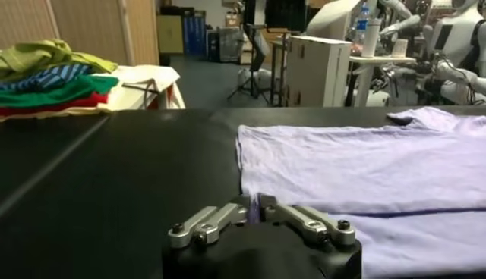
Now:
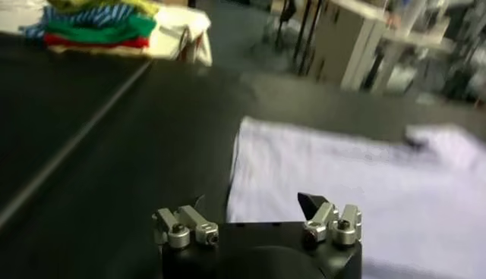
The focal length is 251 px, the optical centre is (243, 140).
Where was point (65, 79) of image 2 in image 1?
[2, 146]
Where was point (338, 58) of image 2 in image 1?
[311, 86]
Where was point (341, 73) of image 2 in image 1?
[318, 100]
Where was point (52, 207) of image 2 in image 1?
out of view
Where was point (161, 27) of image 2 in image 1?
[124, 85]
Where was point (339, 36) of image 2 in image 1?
[307, 66]
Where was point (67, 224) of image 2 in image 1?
out of view
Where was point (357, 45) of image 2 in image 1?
[326, 69]
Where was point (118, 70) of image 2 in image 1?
[72, 128]
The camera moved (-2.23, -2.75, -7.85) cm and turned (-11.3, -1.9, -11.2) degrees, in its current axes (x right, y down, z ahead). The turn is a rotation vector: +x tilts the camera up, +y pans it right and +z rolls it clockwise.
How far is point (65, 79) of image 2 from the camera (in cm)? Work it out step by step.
In image 1: (2, 146)
Lens distortion: small
Without the rotation = (2, 146) rotated by (11.3, 1.9, 11.2) degrees = (18, 50)
Shift in x = 18 - 65 = -47 px
Pixels from centre = 18 - 243 = -225 px
Depth = (focal length * move right - pixels from centre * move ahead) / shift = (251 * (-2.23) - (-225) * (-7.85)) / (-47) = (-559.73 - 1766.25) / (-47) = -2325.98 / (-47) = 49.5 cm
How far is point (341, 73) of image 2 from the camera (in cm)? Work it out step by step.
In image 1: (318, 100)
Lens distortion: small
Without the rotation = (318, 100) rotated by (11.3, 1.9, 11.2) degrees = (343, 64)
Shift in y = 64 - 73 = -9 px, too small to triangulate
Depth by eye ~ 134.3 cm
